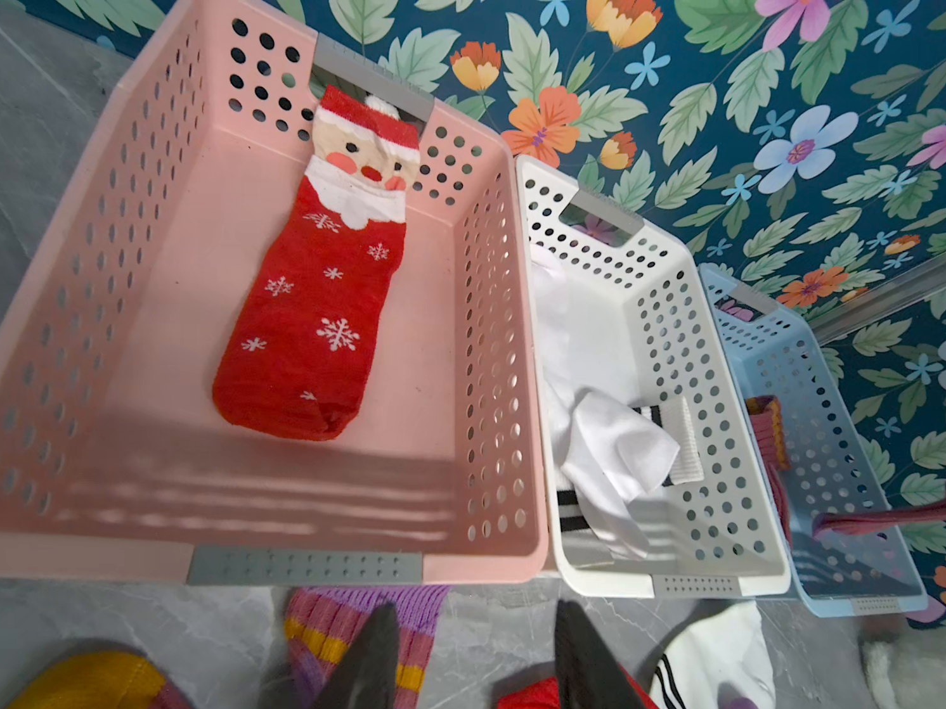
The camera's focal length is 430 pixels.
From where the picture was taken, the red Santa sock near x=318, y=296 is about 27.1cm away.
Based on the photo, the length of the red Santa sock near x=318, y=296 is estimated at 21.9cm.
